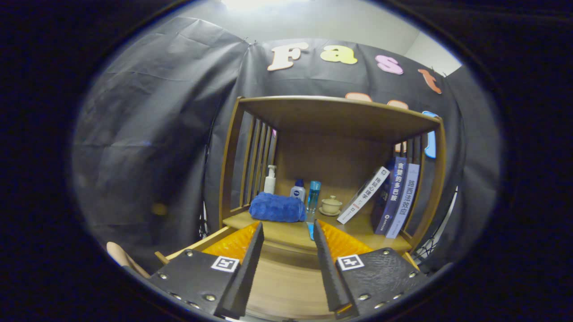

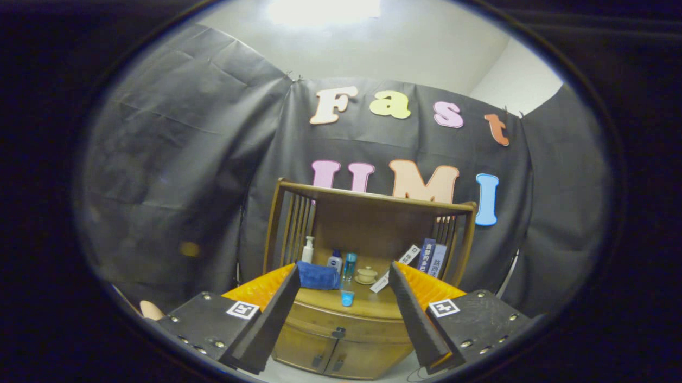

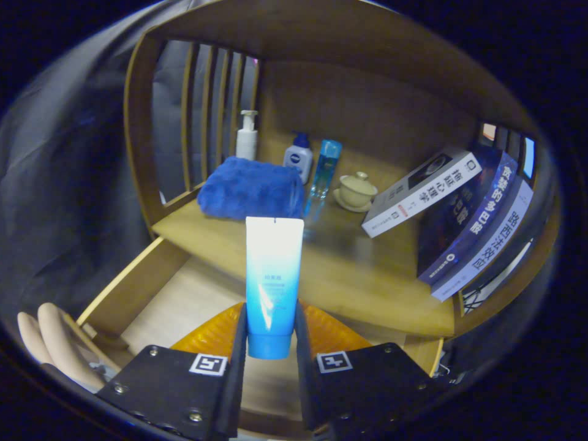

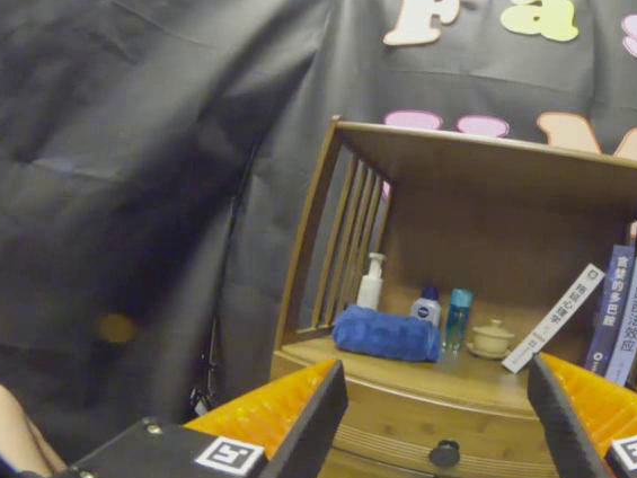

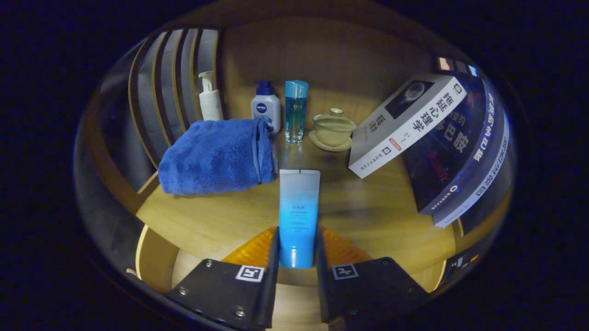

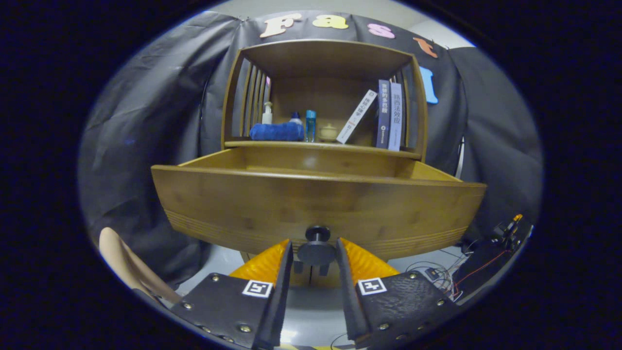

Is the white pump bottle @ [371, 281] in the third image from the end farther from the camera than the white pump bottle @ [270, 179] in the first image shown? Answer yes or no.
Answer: yes
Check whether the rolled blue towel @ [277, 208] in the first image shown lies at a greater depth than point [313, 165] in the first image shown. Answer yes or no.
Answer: no
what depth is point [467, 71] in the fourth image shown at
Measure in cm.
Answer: approx. 80.6 centimeters
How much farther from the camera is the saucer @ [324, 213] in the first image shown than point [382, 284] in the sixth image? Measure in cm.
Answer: 44.8 centimeters
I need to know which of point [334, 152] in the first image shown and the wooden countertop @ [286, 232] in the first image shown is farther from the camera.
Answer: point [334, 152] in the first image shown
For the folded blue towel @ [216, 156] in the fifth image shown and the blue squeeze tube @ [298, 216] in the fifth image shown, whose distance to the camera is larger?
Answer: the folded blue towel
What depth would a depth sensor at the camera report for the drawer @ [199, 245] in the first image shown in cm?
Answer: approx. 24.5 centimeters
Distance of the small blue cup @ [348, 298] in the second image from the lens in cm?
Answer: approx. 45.2 centimeters
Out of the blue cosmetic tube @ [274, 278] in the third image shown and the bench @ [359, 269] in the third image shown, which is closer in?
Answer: the blue cosmetic tube
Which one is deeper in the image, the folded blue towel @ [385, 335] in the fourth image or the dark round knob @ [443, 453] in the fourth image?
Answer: the folded blue towel
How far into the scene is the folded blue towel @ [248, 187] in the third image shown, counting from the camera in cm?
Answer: approx. 29.2 centimeters
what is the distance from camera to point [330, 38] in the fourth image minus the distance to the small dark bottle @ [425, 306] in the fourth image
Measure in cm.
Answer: approx. 29.4 centimeters
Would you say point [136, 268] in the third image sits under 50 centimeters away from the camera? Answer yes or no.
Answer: yes
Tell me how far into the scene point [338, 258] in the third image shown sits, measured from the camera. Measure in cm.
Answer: approx. 28.3 centimeters
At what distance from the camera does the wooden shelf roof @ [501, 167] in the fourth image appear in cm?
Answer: approx. 49.7 centimeters
